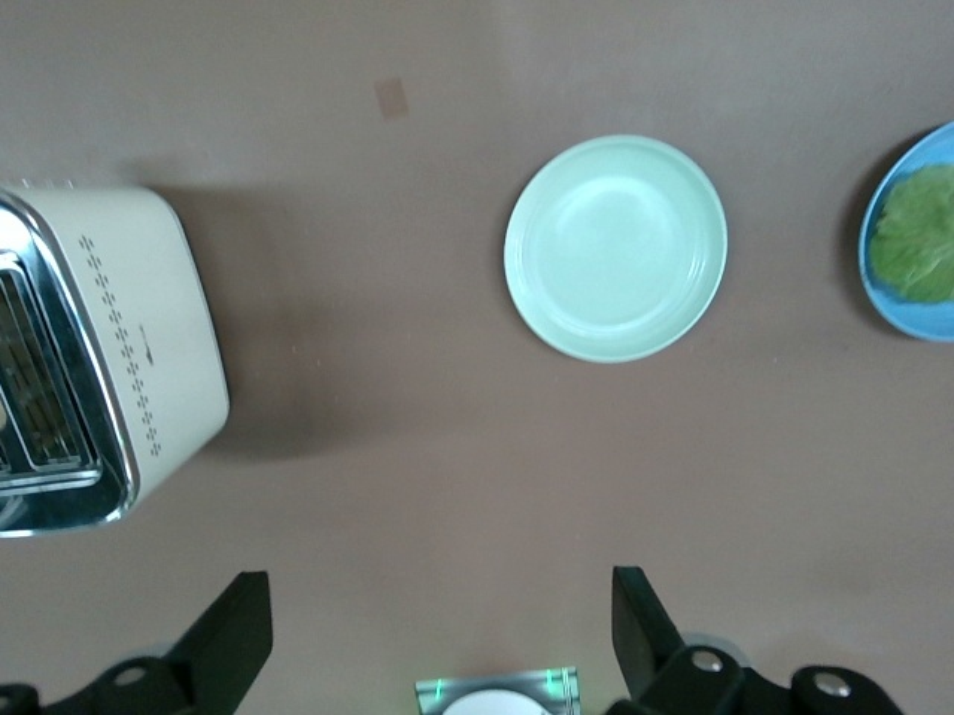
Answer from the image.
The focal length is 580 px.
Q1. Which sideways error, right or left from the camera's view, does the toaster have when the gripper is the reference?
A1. Left.

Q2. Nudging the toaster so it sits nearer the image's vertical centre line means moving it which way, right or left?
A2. Right.

